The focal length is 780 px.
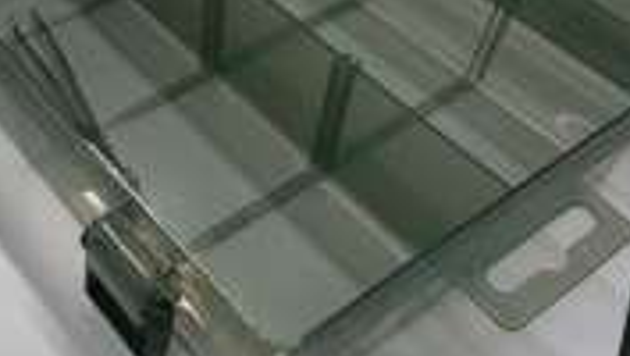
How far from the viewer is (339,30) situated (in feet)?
0.847

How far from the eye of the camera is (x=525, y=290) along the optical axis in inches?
6.31

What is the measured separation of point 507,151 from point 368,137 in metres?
0.057

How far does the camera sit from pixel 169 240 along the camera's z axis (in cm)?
14.5

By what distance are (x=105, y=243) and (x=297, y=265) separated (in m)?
0.057

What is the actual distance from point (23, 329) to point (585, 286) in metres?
0.140

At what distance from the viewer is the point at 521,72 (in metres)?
0.237

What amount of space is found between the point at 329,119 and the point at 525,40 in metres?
0.066

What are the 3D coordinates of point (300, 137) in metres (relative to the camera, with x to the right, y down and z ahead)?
(-0.005, -0.011, 0.216)

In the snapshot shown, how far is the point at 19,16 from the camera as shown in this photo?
241 mm

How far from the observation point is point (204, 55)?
229mm

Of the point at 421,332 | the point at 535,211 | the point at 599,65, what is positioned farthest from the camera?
the point at 599,65

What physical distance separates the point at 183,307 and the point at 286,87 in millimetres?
78

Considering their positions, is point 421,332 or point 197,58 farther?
point 197,58

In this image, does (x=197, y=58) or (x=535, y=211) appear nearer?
(x=535, y=211)

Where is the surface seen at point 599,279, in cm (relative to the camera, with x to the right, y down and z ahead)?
(7.0, 2.6, 21.0)

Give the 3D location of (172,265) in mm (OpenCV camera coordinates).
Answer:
(-28, 17, 147)

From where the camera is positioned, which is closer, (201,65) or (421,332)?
(421,332)

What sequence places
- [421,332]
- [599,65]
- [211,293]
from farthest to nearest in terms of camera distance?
[599,65], [421,332], [211,293]

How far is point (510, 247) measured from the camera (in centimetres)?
16.3

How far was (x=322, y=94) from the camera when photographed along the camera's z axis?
0.653 feet

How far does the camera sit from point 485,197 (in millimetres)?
173

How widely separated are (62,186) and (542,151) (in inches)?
5.29
